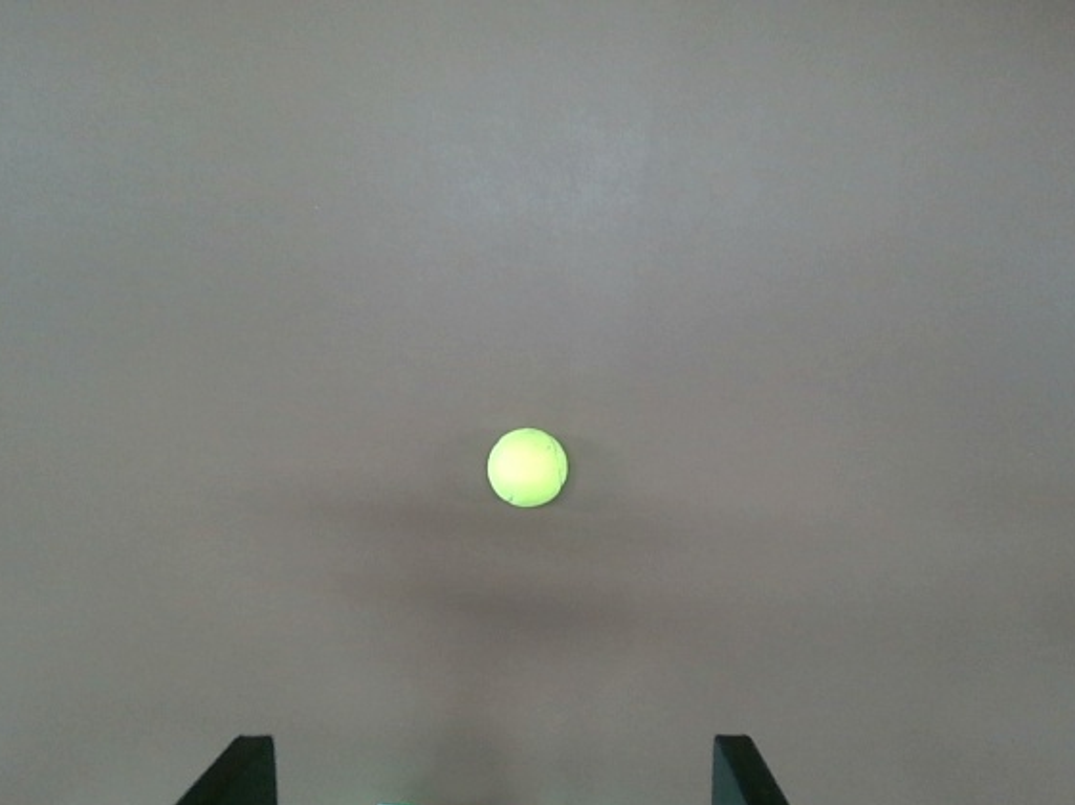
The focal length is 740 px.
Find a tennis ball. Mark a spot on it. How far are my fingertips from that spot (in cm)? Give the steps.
Where the fingertips would meet: pixel (496, 747), depth ≈ 16.4 cm
Tennis ball: pixel (526, 463), depth ≈ 60.3 cm
Forward = object depth − fingertip depth = 60.3 − 16.4 = 43.9 cm
Right of the fingertips ≈ -0.3 cm
Down from the fingertips ≈ -6.5 cm
Distance = √(forward² + right² + down²) = √(43.9² + (-0.3)² + (-6.5)²) = 44.4 cm
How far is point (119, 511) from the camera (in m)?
0.68
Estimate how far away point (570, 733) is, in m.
0.70
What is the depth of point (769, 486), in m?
0.64
